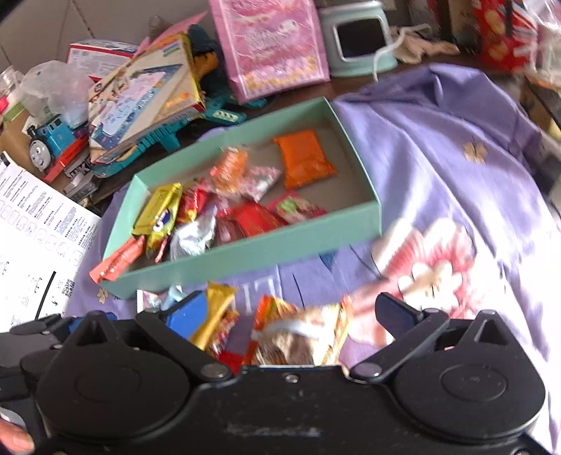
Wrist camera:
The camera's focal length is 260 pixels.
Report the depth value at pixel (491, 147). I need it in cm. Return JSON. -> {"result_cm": 27.8}
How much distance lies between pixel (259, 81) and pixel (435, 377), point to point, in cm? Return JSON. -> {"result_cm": 54.5}
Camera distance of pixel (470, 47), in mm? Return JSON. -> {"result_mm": 443}
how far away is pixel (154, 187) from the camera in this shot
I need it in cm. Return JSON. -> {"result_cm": 46.1}
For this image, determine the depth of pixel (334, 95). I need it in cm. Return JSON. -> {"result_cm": 47.0}
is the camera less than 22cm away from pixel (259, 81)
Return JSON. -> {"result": false}
